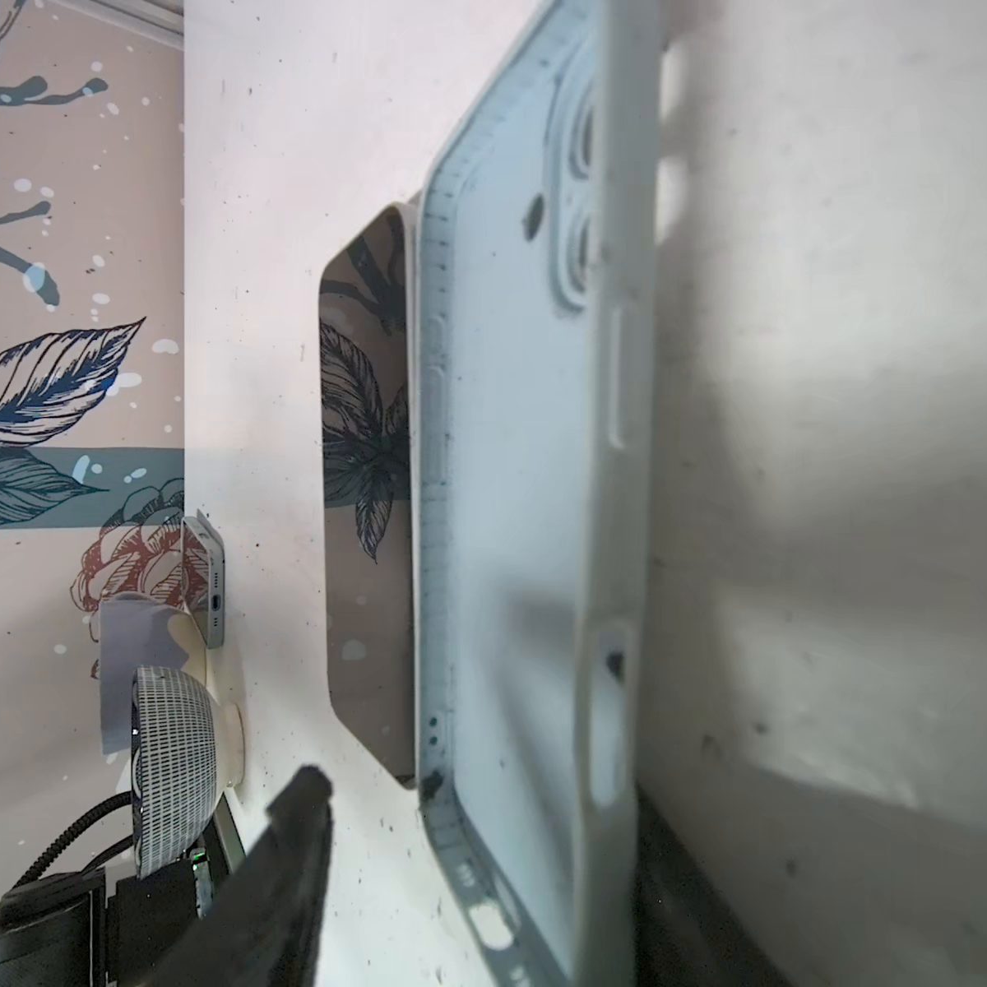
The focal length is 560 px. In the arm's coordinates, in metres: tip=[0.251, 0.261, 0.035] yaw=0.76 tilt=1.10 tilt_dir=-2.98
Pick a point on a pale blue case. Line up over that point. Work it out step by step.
Pale blue case: pixel (532, 279)
Spot straight below the gripper: (533, 778)
Error right in the picture ≈ 0.005 m
Error up in the picture ≈ 0.085 m
Picture right, in the arm's axes = (cos(yaw), sin(yaw)) = (cos(0.76), sin(0.76)) = (0.725, 0.689)
Picture up, in the arm's axes = (-sin(yaw), cos(yaw)) = (-0.689, 0.725)
Move = error right · picture right + error up · picture up = 0.005 · (0.725, 0.689) + 0.085 · (-0.689, 0.725) = (-0.055, 0.065) m
New position = tip + move = (0.251, 0.261) + (-0.055, 0.065) = (0.196, 0.326) m
Distance to move = √((-0.055)² + 0.065²) = 0.085 m
Lined up before the move (within 0.02 m)? 0.085 ≥ 0.02, so no
